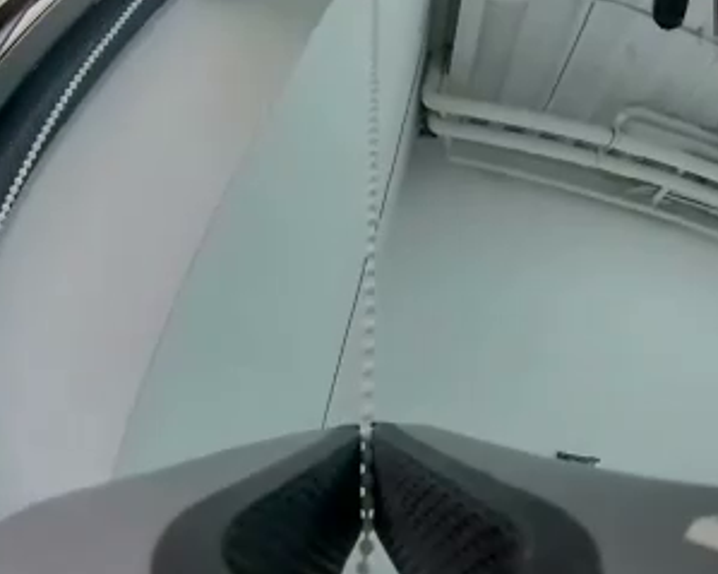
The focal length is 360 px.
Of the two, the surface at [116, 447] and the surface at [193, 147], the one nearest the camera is the surface at [116, 447].
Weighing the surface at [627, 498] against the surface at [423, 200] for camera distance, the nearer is the surface at [627, 498].
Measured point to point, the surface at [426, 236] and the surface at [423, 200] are 0.22 m apart.
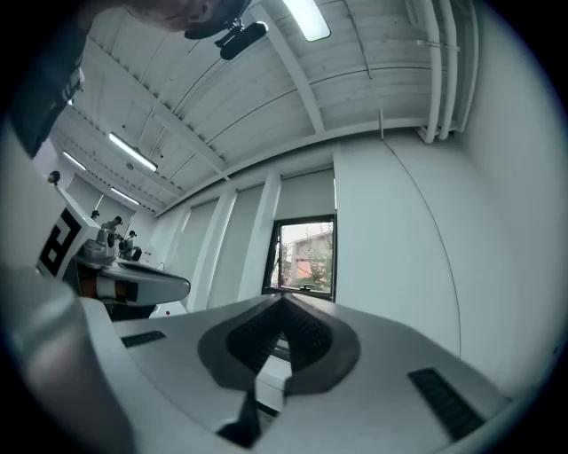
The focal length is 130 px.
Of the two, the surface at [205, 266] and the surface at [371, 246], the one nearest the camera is the surface at [371, 246].
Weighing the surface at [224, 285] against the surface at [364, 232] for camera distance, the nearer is the surface at [364, 232].
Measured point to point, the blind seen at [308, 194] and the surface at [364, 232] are 0.85 m apart.
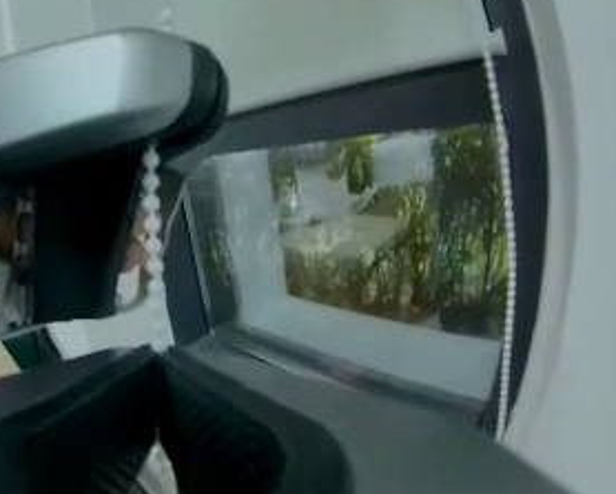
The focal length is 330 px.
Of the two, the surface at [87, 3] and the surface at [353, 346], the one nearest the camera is the surface at [87, 3].
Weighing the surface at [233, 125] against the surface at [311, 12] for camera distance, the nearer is the surface at [311, 12].
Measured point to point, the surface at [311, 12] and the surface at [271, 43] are 0.07 m apart.
